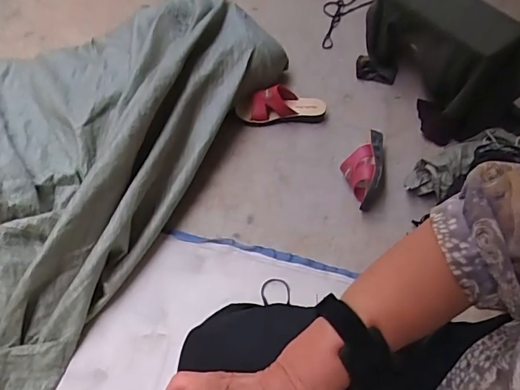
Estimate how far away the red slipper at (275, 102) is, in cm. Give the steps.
Opposite edges: (235, 109), (326, 105)
Real size across the view ≈ 24.3 cm
Size in pixels = √((326 - 235)² + (109 - 105)²) = 91 px
Focal length ≈ 440 px
Distance = focal length · real size / size in pixels = 440 · 24.3 / 91 = 117.5 cm
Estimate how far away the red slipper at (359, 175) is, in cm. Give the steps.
Opposite edges: (381, 132), (360, 209)
Real size across the view ≈ 19.3 cm
Size in pixels = √((381 - 360)² + (209 - 132)²) = 80 px
Distance = focal length · real size / size in pixels = 440 · 19.3 / 80 = 106.2 cm
